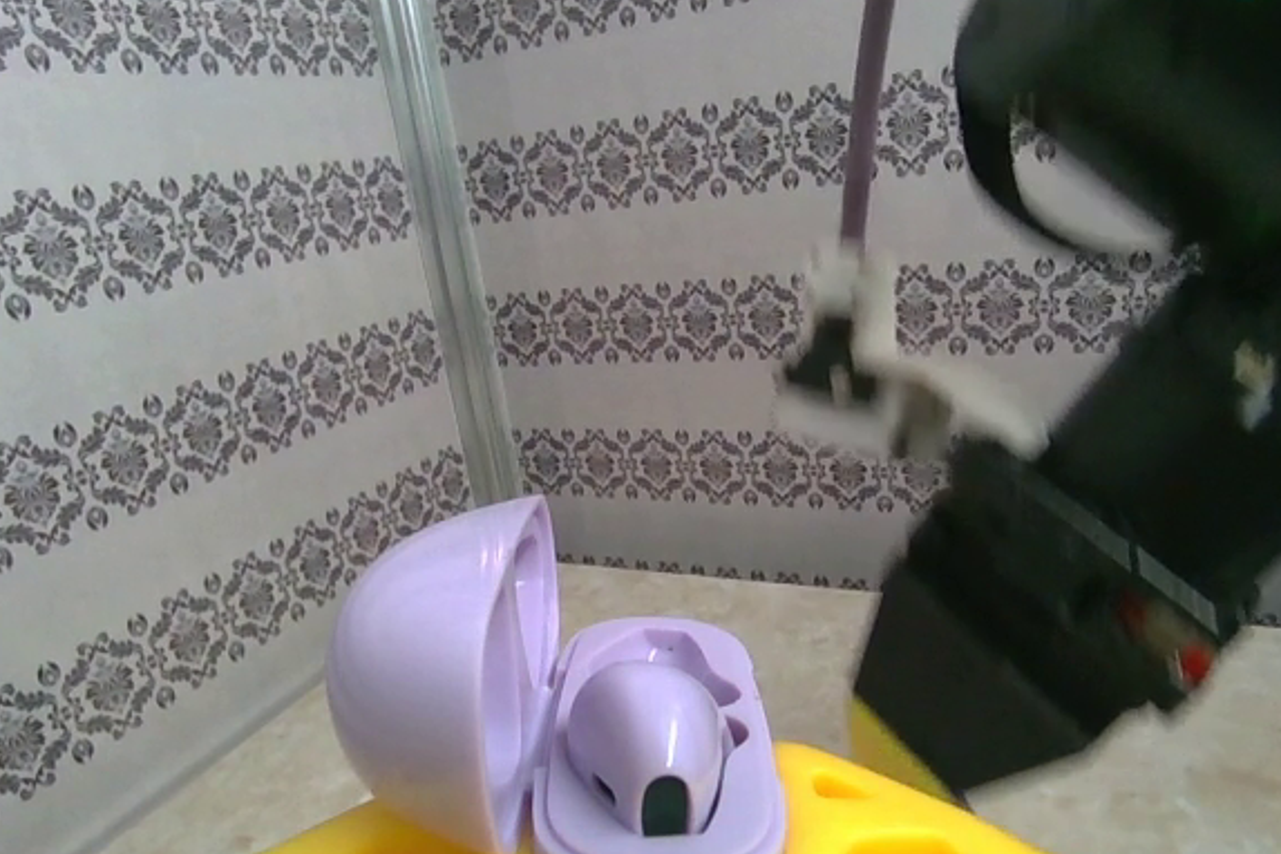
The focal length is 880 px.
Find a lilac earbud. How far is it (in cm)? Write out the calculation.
Position in the image: (647, 734)
Edges: (566, 726), (724, 767)
Size in the image = sqrt((724 - 566)**2 + (767 - 726)**2) = 163 px
Real size ~ 1.3 cm
Distance from the camera = focal length * real size / size in the image = 880 * 1.3 / 163 = 7.0 cm
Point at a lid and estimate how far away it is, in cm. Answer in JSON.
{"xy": [448, 629], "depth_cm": 6.5}
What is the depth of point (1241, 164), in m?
0.145
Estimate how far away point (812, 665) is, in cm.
60.1
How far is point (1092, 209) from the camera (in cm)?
58.8
